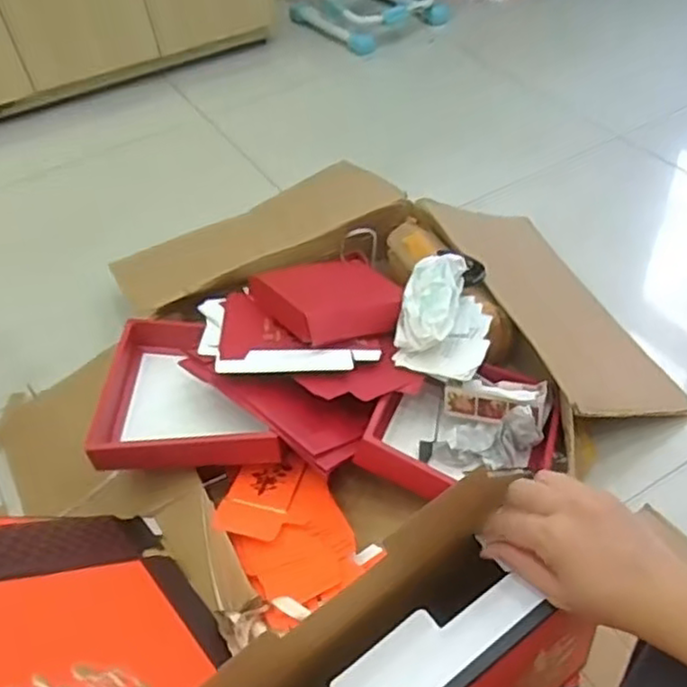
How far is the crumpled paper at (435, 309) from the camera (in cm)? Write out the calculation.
Edges: (445, 253), (445, 381)
True size ≈ 21.1 cm
Size in pixels = 381 - 253 = 128 px
Focal length ≈ 700 px
Depth = focal length · true size / size in pixels = 700 · 21.1 / 128 = 115.4 cm
